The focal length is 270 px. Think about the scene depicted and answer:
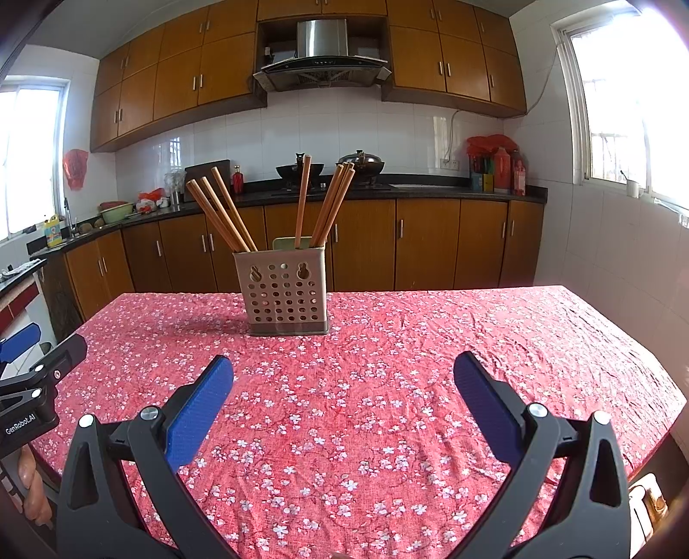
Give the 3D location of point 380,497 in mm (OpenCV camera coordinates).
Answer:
(32, 188, 170)

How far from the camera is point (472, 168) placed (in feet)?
5.99

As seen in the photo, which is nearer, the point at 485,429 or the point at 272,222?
the point at 485,429

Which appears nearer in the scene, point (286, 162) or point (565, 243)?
point (565, 243)

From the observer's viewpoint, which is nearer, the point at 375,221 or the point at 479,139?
the point at 375,221

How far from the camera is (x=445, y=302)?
0.51 meters

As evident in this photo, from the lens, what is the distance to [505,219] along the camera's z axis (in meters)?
1.51

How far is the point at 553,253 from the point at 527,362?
67.04 inches

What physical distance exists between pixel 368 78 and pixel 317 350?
6.303 ft

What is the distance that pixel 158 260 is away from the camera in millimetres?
1503

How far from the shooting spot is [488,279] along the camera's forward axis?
1677 mm

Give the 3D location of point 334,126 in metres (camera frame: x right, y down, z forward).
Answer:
(-0.068, -1.157, 1.778)

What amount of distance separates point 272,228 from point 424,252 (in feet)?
3.04

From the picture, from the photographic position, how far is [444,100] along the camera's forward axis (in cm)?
154.2

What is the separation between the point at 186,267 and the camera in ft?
5.04

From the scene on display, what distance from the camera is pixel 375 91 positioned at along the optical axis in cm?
168.0

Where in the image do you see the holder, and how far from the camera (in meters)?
(287,293), 0.389 meters

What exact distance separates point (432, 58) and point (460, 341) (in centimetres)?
189.2
